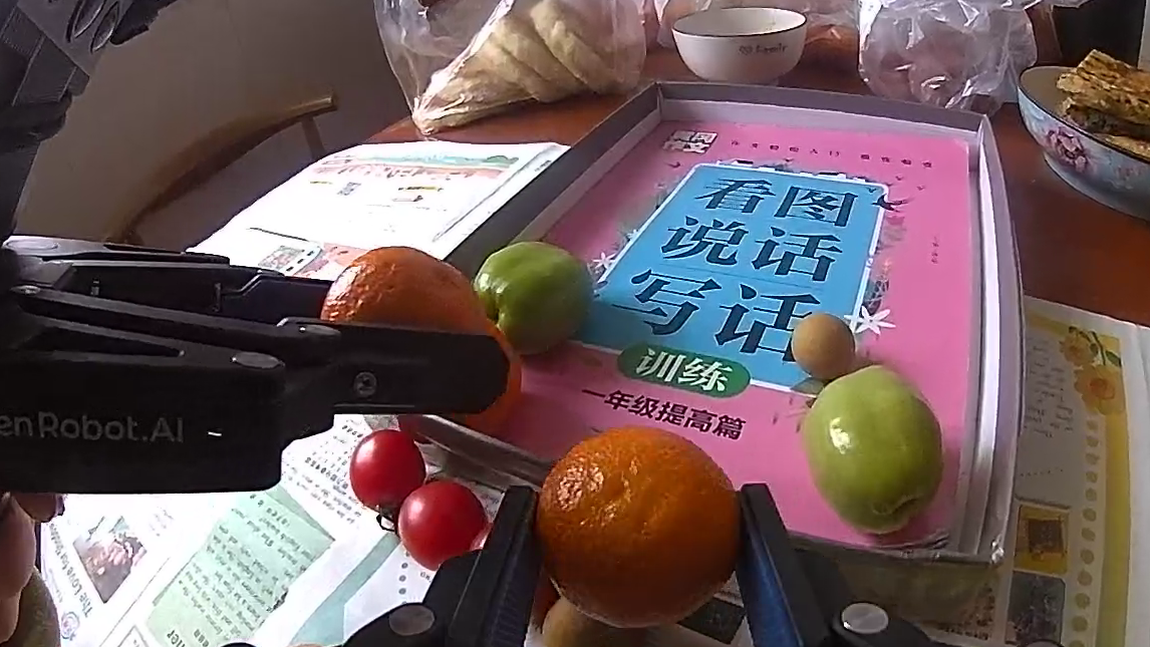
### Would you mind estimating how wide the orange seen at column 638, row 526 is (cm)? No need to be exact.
4 centimetres

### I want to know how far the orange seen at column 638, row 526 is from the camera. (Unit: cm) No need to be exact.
10 centimetres

